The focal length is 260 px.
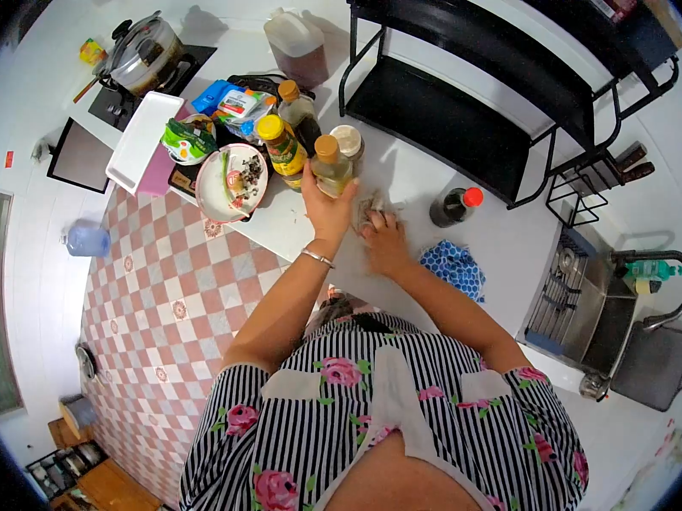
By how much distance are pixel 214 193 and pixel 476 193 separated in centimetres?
53.2

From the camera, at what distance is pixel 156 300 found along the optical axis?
1534mm

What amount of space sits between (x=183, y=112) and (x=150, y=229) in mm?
1411

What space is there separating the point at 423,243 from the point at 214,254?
1301 millimetres

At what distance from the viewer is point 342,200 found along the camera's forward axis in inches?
16.94

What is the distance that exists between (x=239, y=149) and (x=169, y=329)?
1546 mm

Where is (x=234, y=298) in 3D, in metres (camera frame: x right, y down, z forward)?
(-0.642, 0.261, 1.473)

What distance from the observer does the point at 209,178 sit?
1.728 ft

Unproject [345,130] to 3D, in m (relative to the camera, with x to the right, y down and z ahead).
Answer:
(0.007, -0.230, 0.445)

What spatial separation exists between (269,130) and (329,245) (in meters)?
0.20

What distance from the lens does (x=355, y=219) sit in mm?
566

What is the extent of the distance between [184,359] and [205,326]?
36.5 cm

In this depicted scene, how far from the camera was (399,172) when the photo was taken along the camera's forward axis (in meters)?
0.59

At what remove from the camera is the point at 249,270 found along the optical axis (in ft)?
4.87

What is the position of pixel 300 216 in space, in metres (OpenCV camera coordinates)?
(-0.096, -0.092, 0.606)

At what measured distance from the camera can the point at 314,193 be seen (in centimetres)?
42.9

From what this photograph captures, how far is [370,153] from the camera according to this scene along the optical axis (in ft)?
1.95

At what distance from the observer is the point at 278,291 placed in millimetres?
387
